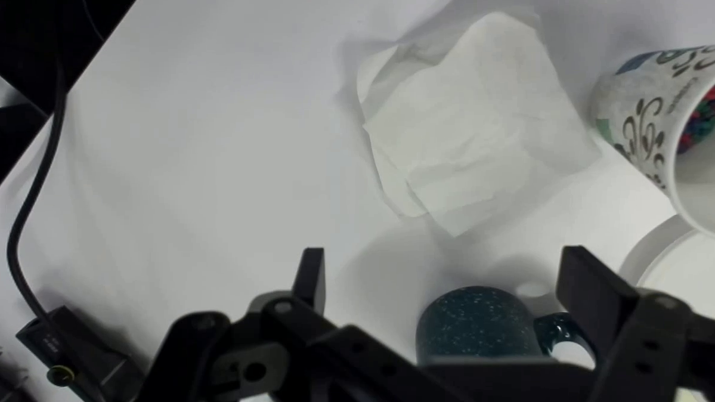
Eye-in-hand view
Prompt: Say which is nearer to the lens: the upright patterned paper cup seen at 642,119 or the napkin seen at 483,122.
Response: the upright patterned paper cup

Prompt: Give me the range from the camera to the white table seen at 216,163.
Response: 0.317 meters

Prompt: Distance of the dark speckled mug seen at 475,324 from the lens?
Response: 0.284 meters

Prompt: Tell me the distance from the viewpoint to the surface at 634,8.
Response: 0.259 meters

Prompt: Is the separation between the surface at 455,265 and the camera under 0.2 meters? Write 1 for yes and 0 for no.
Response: 0

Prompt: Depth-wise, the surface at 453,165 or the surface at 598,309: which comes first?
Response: the surface at 598,309

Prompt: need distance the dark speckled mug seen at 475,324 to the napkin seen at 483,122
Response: 0.133 meters

